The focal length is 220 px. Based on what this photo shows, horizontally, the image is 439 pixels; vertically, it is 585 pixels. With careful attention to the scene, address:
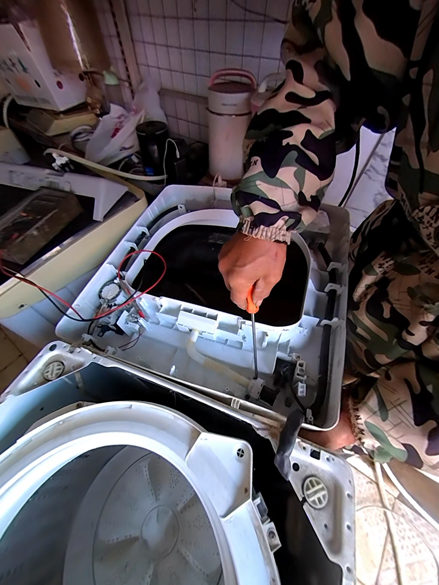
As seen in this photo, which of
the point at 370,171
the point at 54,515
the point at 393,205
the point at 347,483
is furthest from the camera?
the point at 370,171

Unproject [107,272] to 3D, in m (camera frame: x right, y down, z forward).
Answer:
(-0.289, -0.051, 0.578)

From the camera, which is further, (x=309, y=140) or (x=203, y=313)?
(x=203, y=313)

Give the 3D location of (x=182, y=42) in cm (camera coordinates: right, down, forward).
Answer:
(-15.9, -105.9, 94.6)

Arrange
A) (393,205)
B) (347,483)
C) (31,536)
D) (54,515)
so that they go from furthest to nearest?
1. (54,515)
2. (31,536)
3. (393,205)
4. (347,483)

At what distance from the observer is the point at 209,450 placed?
362 millimetres

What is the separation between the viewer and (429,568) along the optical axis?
2.711ft

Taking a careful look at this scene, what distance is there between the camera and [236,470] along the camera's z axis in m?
0.35

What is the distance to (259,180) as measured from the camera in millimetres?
259

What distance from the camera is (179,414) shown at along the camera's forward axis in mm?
392

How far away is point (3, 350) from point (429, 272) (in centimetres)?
214.0

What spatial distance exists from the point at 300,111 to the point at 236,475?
50.3cm

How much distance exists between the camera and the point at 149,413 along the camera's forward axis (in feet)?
1.29

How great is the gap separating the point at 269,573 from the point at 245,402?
200 mm

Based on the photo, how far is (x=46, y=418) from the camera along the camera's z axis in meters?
0.39

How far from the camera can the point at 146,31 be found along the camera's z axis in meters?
1.07

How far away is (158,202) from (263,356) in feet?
1.93

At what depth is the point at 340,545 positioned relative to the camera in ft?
0.88

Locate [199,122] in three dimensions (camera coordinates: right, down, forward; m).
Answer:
(-0.102, -0.870, 1.144)

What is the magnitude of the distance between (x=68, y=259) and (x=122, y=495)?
73.0 centimetres

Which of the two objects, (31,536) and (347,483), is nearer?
(347,483)

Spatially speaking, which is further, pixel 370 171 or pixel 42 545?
pixel 370 171

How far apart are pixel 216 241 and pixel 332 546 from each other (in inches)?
24.30
